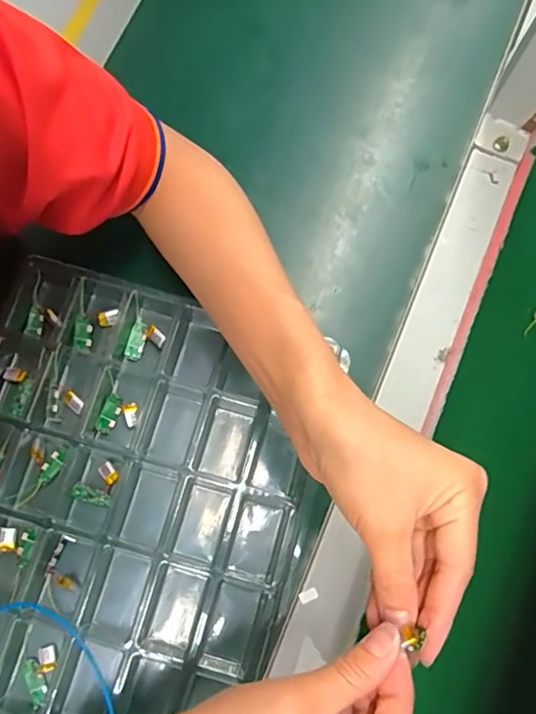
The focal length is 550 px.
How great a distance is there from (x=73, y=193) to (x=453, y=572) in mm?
275

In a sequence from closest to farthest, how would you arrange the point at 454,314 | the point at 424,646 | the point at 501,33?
the point at 424,646 < the point at 454,314 < the point at 501,33

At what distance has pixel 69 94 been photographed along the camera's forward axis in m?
0.299

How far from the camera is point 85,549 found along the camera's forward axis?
0.352m

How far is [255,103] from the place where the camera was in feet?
1.589

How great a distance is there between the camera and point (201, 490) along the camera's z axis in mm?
371

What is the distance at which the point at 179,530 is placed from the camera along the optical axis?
361 millimetres

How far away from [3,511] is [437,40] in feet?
1.720

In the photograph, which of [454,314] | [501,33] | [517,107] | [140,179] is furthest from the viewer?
[501,33]

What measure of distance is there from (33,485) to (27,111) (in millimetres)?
223

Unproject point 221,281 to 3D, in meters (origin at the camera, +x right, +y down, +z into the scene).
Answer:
(-0.028, -0.042, 0.330)

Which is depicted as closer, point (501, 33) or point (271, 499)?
point (271, 499)

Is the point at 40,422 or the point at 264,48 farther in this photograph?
the point at 264,48

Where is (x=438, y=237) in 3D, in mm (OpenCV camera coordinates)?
(132, -89, 453)

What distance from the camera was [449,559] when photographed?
242 millimetres

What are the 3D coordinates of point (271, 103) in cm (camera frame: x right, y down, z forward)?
(0.1, -20.2, 48.4)

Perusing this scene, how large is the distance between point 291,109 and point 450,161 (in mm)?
134

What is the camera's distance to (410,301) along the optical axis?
43.6cm

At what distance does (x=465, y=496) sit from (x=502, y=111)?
1.186 feet

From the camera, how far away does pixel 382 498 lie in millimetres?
241

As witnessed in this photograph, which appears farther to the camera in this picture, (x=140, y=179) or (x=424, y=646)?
(x=140, y=179)

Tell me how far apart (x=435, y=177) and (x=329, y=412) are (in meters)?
0.287

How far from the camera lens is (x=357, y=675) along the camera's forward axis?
0.223 metres
